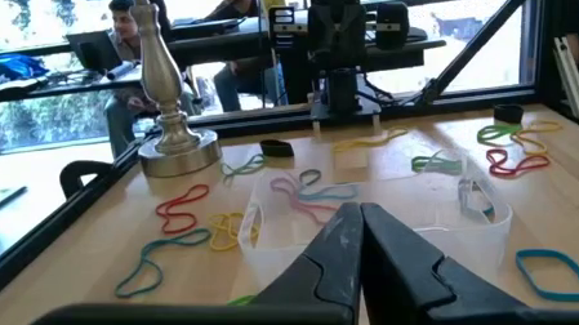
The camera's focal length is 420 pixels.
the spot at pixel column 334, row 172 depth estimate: 576 millimeters
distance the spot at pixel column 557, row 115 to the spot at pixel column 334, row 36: 404 millimeters
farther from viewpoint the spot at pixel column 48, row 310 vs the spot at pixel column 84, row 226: the spot at pixel column 84, row 226
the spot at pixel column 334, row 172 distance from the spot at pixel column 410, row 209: 147 millimeters
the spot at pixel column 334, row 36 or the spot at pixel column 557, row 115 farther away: the spot at pixel column 557, row 115
